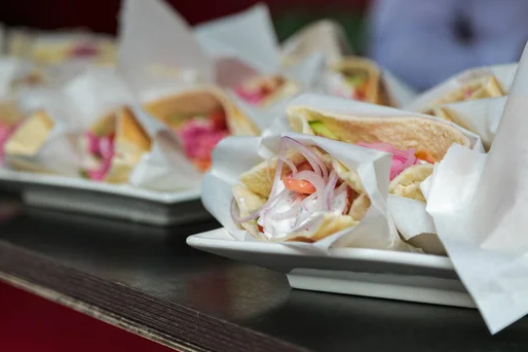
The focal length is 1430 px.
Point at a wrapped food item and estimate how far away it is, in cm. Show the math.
Location: (387, 138)
Opposite edges: (287, 113), (467, 146)
Size in pixels = sqrt((467 - 287)**2 + (146 - 113)**2) = 183 px
Physical size ~ 12.0 cm
Depth = focal length * physical size / size in pixels = 1430 * 12.0 / 183 = 93.8 cm
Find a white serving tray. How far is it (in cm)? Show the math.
Location: (347, 270)
Opposite edges: (187, 241), (468, 294)
Size in pixels = sqrt((468 - 187)**2 + (294 - 241)**2) = 286 px
Physical size ~ 17.3 cm
Depth = focal length * physical size / size in pixels = 1430 * 17.3 / 286 = 86.5 cm
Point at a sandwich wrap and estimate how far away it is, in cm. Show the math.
Location: (262, 176)
Opposite edges: (209, 172), (385, 207)
Size in pixels = sqrt((385 - 209)**2 + (207 - 172)**2) = 179 px
Physical size ~ 11.0 cm
Depth = focal length * physical size / size in pixels = 1430 * 11.0 / 179 = 87.9 cm
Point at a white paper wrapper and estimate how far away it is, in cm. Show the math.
Location: (399, 207)
Opposite edges: (308, 94), (440, 252)
Size in pixels = sqrt((440 - 308)**2 + (252 - 94)**2) = 206 px
Physical size ~ 12.4 cm
Depth = focal length * physical size / size in pixels = 1430 * 12.4 / 206 = 86.1 cm
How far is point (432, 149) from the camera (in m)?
0.930
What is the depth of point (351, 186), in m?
0.866
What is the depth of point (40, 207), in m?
1.306
